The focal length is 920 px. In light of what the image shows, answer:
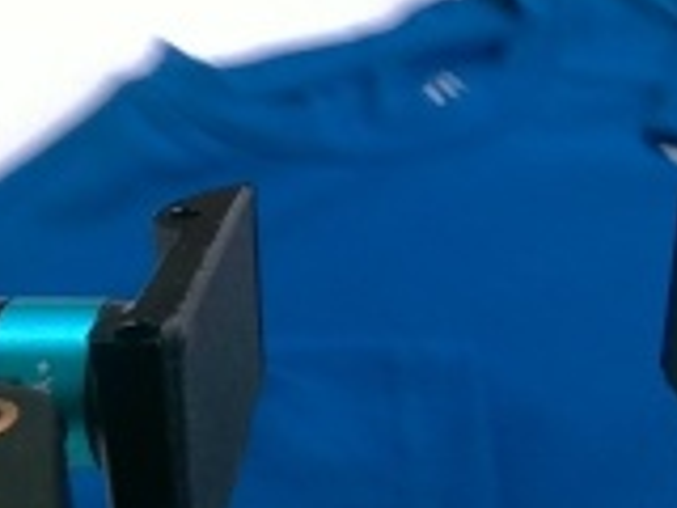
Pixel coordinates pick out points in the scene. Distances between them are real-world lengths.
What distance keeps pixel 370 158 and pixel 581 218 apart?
0.185ft

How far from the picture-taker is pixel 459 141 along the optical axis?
0.25 meters

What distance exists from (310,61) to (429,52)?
3.7 centimetres

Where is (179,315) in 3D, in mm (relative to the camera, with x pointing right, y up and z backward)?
(-14, -5, -81)

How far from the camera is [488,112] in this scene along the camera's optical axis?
0.26 m

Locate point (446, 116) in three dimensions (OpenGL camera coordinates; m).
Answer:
(0.030, 0.038, -0.253)

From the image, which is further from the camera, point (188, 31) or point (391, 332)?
point (188, 31)

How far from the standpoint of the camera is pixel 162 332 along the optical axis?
79 mm

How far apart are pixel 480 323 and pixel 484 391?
1.9 centimetres

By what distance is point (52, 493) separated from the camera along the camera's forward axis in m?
0.06

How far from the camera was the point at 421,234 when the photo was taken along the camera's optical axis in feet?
0.72

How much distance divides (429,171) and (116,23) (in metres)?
0.10

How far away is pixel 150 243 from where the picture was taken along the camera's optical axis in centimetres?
20.5

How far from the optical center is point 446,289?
0.687ft

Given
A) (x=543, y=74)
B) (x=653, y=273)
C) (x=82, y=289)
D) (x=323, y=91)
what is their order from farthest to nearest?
(x=543, y=74) > (x=323, y=91) > (x=653, y=273) > (x=82, y=289)

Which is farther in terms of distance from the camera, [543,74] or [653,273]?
[543,74]

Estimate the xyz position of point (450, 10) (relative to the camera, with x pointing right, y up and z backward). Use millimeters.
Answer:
(36, 77, -289)

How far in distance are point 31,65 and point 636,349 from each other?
0.17 m

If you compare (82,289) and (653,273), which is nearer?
(82,289)

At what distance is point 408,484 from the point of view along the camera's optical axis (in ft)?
0.57

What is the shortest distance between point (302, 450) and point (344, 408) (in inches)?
0.51

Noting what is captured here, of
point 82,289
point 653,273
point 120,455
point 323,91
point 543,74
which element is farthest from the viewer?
point 543,74

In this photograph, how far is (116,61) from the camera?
0.838 ft
